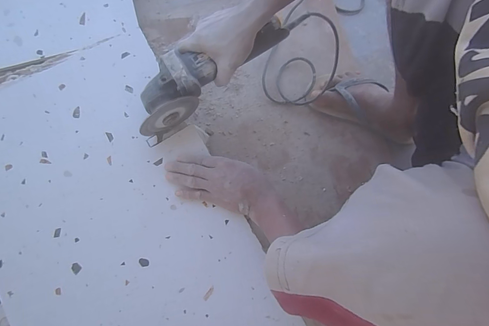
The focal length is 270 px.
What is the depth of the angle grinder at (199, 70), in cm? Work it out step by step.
Edges: (140, 133), (274, 18)
Real size ≈ 29.0 cm
Size in pixels = sqrt((274 - 140)^2 + (133 - 18)^2) = 177 px
Distance = focal length * real size / size in pixels = 270 * 29.0 / 177 = 44.2 cm
